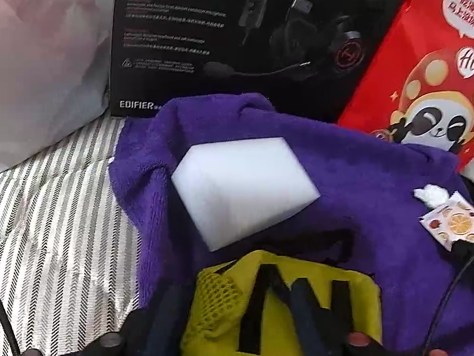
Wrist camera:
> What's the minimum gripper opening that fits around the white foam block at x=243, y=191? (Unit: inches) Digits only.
2.1
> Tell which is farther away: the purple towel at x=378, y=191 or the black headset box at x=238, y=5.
purple towel
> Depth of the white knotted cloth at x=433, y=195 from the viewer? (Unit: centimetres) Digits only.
25.4
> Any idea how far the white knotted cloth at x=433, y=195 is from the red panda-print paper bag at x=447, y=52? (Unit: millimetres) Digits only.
153
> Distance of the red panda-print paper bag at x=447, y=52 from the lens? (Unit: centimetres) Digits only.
17.8
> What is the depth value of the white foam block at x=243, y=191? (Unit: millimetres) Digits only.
146
